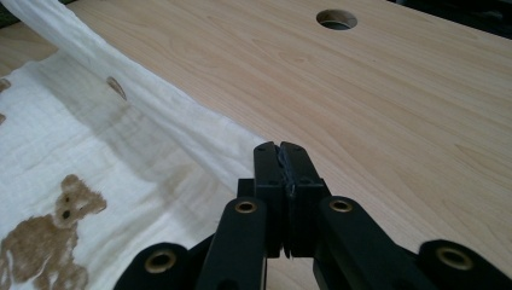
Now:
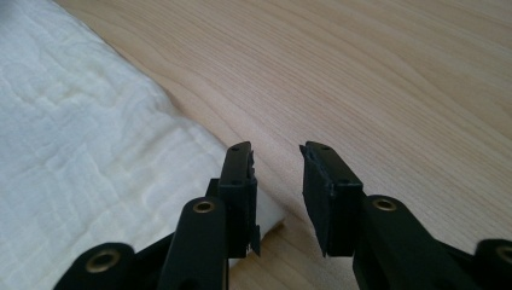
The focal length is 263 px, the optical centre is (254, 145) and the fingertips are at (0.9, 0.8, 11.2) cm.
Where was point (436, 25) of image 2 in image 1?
[356, 107]
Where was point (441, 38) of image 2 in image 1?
[359, 117]
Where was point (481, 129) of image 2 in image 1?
[383, 192]
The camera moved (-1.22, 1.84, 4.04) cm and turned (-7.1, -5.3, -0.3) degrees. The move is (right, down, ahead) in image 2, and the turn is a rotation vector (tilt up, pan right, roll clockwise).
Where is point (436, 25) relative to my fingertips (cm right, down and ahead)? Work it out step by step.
Same point in image 1: (356, 107)
Lens distortion: small
Without the rotation = (356, 107) rotated by (7.1, 5.3, 0.3) degrees = (389, 71)
Shift in x = 389 − 436 = -47 px
Pixels from centre = 389 − 254 = 135 px
Depth = (focal length × move right − pixels from centre × move ahead) / shift = (263 × (-1.22) − 135 × 4.04) / (-47) = (-320.86 − 545.4) / (-47) = -866.26 / (-47) = 18.4 cm
Right of the camera ≈ 12.9 cm
Down from the camera ≈ -8.5 cm
Offset = (right, down, depth) − fingertips = (12.9, -8.5, 18.4) − (0.9, 0.8, 11.2) = (12.0, -9.3, 7.2) cm
Between the fingers? no
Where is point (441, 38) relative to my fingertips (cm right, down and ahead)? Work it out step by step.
Same point in image 1: (359, 117)
Lens distortion: small
Without the rotation = (359, 117) rotated by (7.1, 5.3, 0.3) degrees = (391, 82)
Shift in x = 391 − 441 = -50 px
Pixels from centre = 391 − 254 = 137 px
Depth = (focal length × move right − pixels from centre × move ahead) / shift = (263 × (-1.22) − 137 × 4.04) / (-50) = (-320.86 − 553.48) / (-50) = -874.34 / (-50) = 17.5 cm
Right of the camera ≈ 12.6 cm
Down from the camera ≈ -7.3 cm
Offset = (right, down, depth) − fingertips = (12.6, -7.3, 17.5) − (0.9, 0.8, 11.2) = (11.7, -8.1, 6.3) cm
Between the fingers? no
